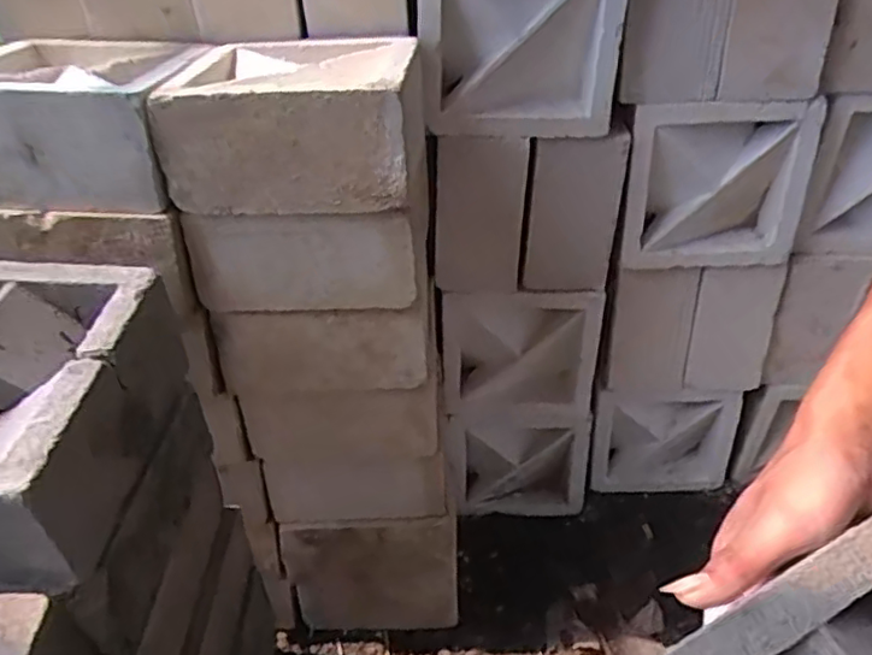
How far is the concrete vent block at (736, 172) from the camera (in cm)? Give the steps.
Opposite edges: (628, 180), (809, 180)
Physical size ≈ 20.9 cm
Apparent size = 809 - 628 = 181 px
Focal length ≈ 720 px
Distance = focal length × physical size / apparent size = 720 × 20.9 / 181 = 83.1 cm
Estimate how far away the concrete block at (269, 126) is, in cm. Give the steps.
Opposite edges: (150, 135), (424, 125)
Physical size ≈ 24.4 cm
Apparent size = √((424 - 150)² + (135 - 125)²) = 274 px
Distance = focal length × physical size / apparent size = 720 × 24.4 / 274 = 64.1 cm
